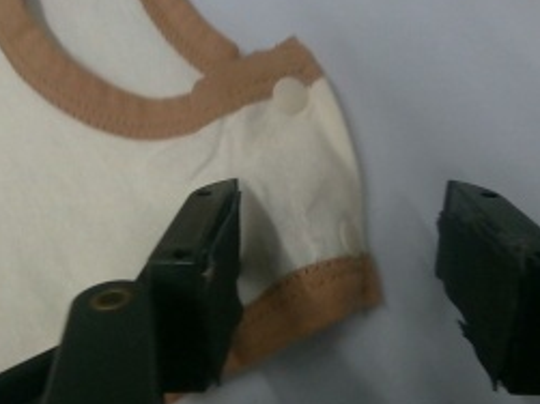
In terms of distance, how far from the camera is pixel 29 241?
4.39 inches

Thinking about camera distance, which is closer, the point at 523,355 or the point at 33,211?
the point at 523,355

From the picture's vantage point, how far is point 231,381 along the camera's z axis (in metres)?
0.099

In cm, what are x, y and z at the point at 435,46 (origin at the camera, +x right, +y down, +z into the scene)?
(4.5, -4.2, 12.3)

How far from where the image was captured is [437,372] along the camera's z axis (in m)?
0.097

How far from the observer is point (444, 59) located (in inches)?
4.77

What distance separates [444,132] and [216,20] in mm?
69

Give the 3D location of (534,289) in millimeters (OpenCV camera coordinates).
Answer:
(37, 12, 64)

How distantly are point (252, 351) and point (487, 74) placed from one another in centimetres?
9.1

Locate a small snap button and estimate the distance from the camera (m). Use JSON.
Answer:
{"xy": [291, 95], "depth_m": 0.116}

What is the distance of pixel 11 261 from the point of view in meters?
0.110

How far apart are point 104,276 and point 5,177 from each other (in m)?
0.037

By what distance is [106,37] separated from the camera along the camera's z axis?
130mm

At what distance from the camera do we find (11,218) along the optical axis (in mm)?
114

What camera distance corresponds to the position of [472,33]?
123 mm

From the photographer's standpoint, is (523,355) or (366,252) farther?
(366,252)

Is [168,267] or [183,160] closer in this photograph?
[168,267]

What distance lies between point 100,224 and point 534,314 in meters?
0.091
